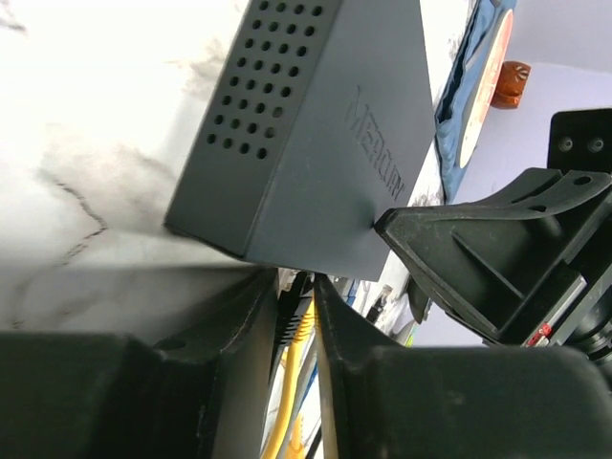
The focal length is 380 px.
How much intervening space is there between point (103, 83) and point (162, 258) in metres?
0.044

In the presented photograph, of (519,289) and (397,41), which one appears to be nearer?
(397,41)

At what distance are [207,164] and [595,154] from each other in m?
0.236

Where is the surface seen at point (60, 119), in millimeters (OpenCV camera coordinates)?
(-42, -20, 63)

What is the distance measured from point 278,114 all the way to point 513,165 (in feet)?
2.453

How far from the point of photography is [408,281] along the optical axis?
0.566 m

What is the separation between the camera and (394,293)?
1.597 feet

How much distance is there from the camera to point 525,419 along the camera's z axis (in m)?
0.029

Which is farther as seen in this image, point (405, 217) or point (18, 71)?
point (405, 217)

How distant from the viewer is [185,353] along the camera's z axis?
0.238 ft

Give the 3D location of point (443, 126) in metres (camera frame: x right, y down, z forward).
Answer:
(0.124, -0.099, 0.344)

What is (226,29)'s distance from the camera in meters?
0.089

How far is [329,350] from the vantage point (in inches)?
2.89

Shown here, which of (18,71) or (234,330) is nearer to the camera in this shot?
(18,71)

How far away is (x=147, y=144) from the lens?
0.080 m

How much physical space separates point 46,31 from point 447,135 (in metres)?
0.355

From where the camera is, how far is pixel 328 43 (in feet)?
0.275

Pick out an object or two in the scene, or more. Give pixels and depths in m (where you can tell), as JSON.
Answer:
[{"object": "plug", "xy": [292, 314], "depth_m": 0.144}, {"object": "yellow cable", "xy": [285, 402]}]
